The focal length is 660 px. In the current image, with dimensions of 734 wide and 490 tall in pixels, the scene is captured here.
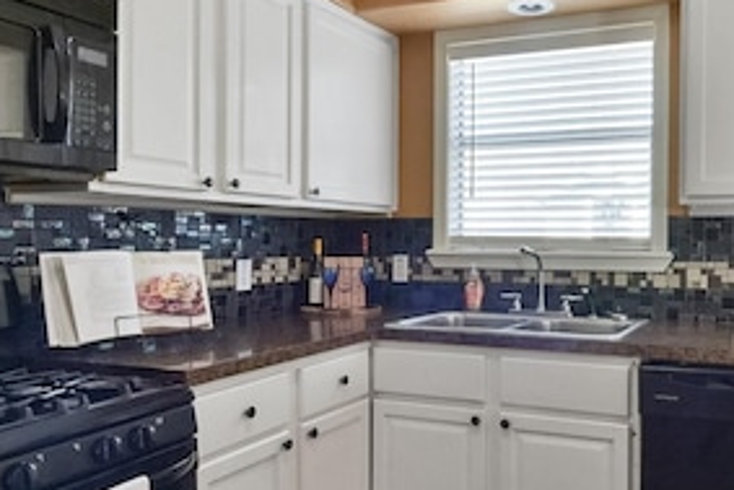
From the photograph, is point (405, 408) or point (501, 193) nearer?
point (405, 408)

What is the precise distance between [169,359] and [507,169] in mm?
1525

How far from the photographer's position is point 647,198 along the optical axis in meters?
2.38

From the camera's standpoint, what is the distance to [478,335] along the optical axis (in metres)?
2.11

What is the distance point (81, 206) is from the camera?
2.24 m

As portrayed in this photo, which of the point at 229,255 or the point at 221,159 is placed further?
the point at 229,255

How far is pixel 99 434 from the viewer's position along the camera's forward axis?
56.1 inches

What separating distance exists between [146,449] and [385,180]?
1653 mm

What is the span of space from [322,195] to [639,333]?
126cm

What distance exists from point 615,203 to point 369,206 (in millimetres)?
1024

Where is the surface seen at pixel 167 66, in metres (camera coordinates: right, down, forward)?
(-0.52, -0.51, 2.04)

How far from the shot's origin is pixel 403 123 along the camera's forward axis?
3.00 meters

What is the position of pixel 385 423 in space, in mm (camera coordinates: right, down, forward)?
(89, 604, 2277)

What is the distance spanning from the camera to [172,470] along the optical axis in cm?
157

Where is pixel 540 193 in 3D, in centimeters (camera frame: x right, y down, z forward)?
(74, -22, 264)

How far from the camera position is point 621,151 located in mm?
2449

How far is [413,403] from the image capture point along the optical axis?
2.22 meters

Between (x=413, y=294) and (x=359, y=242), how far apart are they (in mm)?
357

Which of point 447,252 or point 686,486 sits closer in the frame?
point 686,486

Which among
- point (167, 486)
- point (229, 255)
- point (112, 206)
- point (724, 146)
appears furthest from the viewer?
point (229, 255)

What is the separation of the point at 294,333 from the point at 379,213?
0.89 m

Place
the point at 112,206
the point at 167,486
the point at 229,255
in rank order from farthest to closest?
the point at 229,255 > the point at 112,206 > the point at 167,486

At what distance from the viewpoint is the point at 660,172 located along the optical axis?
7.67ft
